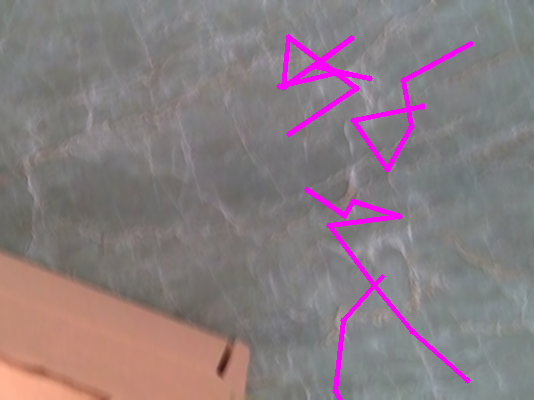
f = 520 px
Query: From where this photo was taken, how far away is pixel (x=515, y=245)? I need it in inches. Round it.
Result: 8 inches
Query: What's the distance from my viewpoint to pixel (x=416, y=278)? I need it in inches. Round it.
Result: 8 inches
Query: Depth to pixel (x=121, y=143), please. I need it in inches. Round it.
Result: 9 inches
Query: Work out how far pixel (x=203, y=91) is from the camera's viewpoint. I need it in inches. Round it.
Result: 9 inches
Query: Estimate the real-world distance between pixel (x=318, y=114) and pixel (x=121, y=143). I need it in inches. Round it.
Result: 3 inches
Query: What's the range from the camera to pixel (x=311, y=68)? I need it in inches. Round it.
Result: 9 inches
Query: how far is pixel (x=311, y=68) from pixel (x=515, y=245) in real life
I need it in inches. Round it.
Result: 4 inches
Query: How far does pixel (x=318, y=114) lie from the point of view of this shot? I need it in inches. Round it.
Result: 9 inches
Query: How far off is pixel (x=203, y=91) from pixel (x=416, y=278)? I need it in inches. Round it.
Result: 5 inches
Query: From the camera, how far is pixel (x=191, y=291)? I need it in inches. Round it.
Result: 8 inches
